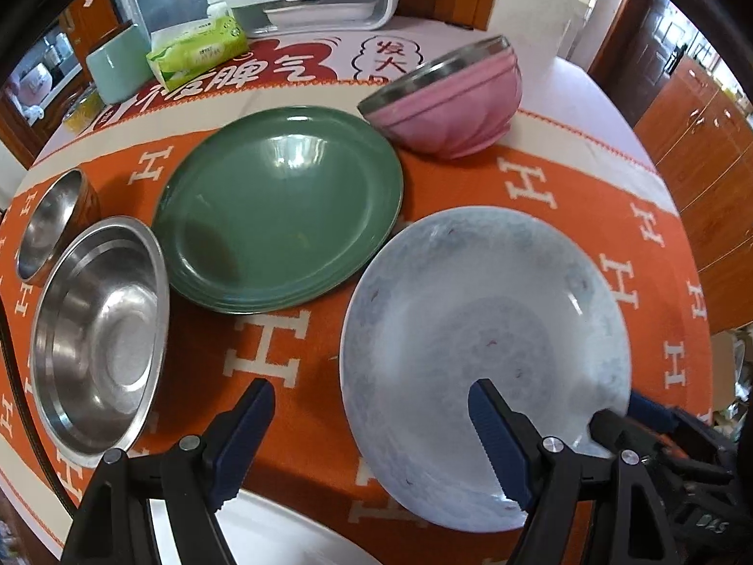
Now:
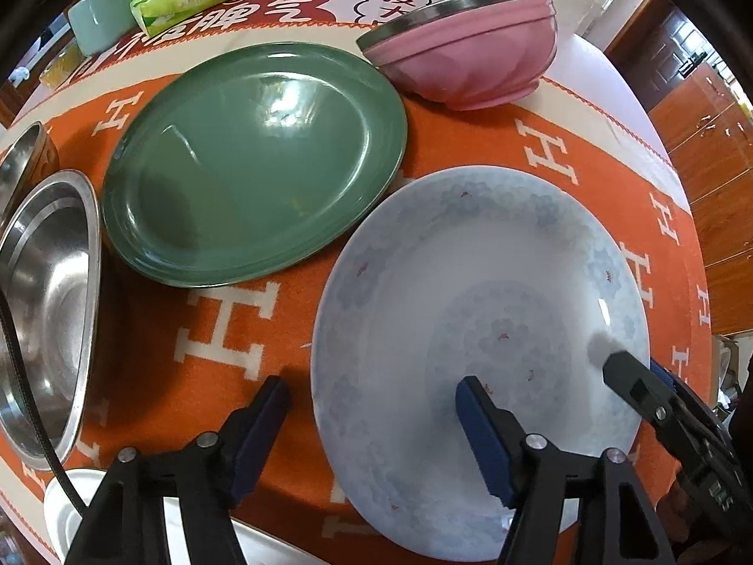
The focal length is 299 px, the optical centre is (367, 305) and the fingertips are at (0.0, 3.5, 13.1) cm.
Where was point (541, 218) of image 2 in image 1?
[517, 243]
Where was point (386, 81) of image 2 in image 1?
[384, 139]
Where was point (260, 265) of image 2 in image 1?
[294, 296]
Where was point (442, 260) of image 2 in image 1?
[436, 284]
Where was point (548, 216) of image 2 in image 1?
[524, 241]
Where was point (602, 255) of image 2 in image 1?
[576, 268]
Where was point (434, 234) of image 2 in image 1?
[430, 265]
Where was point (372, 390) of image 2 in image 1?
[386, 387]
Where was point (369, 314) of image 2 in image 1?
[381, 329]
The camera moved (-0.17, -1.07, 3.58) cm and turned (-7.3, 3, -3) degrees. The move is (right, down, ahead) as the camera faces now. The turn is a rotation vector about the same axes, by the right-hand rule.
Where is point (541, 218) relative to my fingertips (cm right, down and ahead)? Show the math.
In image 1: (517, 243)
Lens distortion: too large to triangulate
Depth by eye: about 12.9 cm
Right of the camera: about 8.8 cm
Down from the camera: about -4.4 cm
From the fingertips = (right, down, depth) - fingertips = (8.8, -4.4, 12.9) - (0.0, 3.5, 13.1) = (8.8, -7.9, -0.2) cm
Between the fingers? no
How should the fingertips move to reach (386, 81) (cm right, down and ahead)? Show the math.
In image 1: (384, 139)
Lens distortion: too large to triangulate
Depth by eye: about 13.5 cm
Right of the camera: about 1.1 cm
Down from the camera: about -12.9 cm
From the fingertips = (right, down, depth) - fingertips = (1.1, -12.9, 13.5) - (0.0, 3.5, 13.1) = (1.1, -16.4, 0.4) cm
Between the fingers? no
